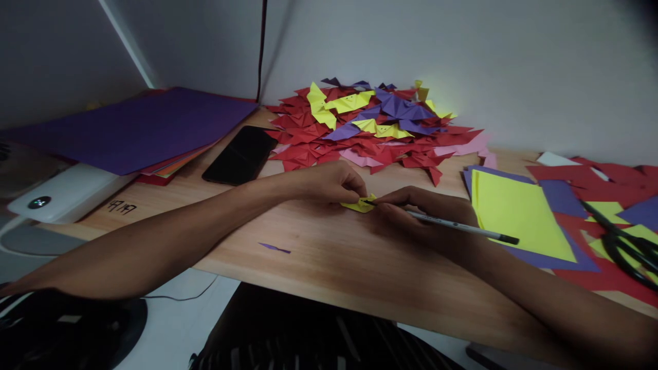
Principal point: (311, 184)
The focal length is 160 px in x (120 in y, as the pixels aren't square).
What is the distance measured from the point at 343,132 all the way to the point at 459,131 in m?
0.222

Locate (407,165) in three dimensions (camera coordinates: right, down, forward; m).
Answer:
(0.163, -0.044, 0.278)

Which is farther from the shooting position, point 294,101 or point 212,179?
point 294,101

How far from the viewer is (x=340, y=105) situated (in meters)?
0.263

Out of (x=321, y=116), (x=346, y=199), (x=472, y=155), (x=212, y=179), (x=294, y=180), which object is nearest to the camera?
(x=294, y=180)

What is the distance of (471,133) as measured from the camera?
30.2 cm

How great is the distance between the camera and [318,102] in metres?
0.274

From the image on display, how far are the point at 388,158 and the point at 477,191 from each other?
0.486ft

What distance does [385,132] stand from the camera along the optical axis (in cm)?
28.2

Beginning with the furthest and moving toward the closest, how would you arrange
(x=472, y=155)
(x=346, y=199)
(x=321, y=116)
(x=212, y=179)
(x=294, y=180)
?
(x=472, y=155), (x=321, y=116), (x=212, y=179), (x=346, y=199), (x=294, y=180)

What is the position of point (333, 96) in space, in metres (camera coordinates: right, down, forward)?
(0.036, -0.203, 0.281)

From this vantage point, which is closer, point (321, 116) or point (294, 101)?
point (321, 116)

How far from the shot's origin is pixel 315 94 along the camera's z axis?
0.275m

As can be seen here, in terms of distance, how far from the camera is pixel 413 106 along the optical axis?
0.252 meters

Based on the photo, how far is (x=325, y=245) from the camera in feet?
0.670

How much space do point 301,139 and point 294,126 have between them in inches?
1.98

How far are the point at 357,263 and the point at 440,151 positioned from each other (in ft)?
0.975

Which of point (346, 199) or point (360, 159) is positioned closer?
point (346, 199)

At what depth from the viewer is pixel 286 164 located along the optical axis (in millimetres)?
261

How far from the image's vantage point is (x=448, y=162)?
293 mm

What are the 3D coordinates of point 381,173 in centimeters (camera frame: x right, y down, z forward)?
(11.9, -2.5, 28.0)

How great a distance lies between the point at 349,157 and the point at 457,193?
188 millimetres

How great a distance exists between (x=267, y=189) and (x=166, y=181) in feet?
0.640
